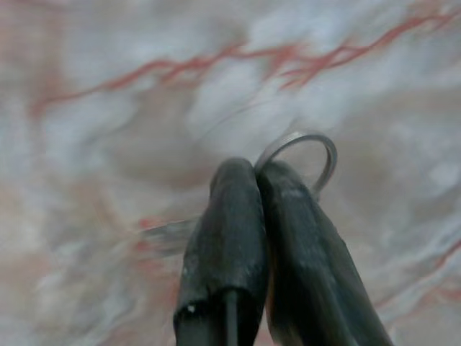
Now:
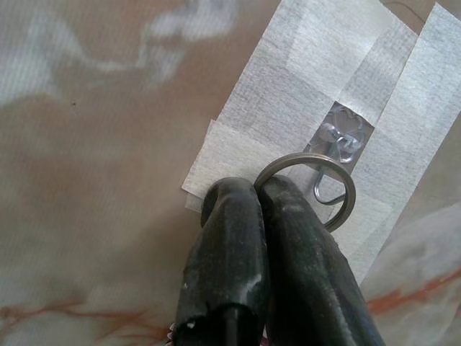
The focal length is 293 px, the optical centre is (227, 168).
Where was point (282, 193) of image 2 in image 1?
on the gripper
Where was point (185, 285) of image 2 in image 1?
on the gripper
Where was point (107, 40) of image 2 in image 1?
out of view
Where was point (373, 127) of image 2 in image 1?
out of view
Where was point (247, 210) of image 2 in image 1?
on the gripper
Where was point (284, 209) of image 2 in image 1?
on the gripper
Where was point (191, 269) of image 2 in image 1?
on the gripper
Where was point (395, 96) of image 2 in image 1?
out of view
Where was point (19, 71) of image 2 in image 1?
out of view
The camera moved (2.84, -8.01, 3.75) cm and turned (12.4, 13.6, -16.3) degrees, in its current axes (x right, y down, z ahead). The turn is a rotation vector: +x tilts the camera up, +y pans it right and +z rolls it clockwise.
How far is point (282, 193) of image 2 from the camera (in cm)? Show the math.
In image 1: it moves with the camera, so can't triangulate
Depth ≈ 9.5 cm
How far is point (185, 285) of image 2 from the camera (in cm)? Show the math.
In image 1: it moves with the camera, so can't triangulate
Depth ≈ 6.1 cm
